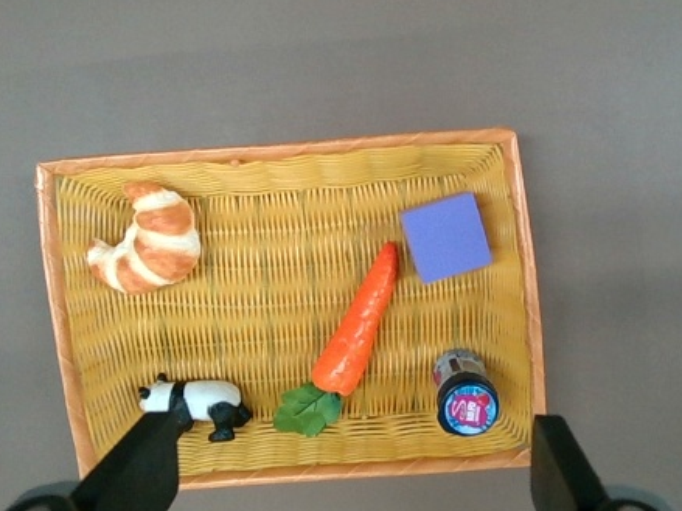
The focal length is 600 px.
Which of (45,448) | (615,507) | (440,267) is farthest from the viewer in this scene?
(45,448)

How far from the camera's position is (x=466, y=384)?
1.562 feet

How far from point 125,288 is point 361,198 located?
0.718 ft

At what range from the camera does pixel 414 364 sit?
0.561 metres

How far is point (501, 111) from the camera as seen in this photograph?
53.4 cm

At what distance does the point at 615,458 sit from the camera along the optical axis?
56.2cm

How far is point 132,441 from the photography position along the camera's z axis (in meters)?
0.138

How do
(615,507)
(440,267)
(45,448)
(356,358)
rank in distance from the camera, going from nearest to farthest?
1. (615,507)
2. (440,267)
3. (356,358)
4. (45,448)

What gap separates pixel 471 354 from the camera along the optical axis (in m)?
0.543

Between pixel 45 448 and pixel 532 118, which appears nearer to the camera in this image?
pixel 532 118

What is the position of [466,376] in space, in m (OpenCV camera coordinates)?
(0.102, 0.098, 0.486)

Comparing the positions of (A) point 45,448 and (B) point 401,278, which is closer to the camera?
(B) point 401,278

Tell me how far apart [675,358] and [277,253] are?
1.265 feet

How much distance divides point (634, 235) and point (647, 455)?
0.212m

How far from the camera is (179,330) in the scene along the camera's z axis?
0.574 meters

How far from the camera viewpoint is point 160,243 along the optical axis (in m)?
0.519

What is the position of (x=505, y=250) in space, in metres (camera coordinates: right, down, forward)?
(0.140, -0.004, 0.504)

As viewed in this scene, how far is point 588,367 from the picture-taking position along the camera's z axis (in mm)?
554

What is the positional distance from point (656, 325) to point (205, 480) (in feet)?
1.399

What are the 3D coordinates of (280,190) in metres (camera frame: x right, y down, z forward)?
(-0.054, -0.060, 0.552)

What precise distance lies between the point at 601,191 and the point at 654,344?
15.3 cm

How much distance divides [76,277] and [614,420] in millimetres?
503

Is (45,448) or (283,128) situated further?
(45,448)
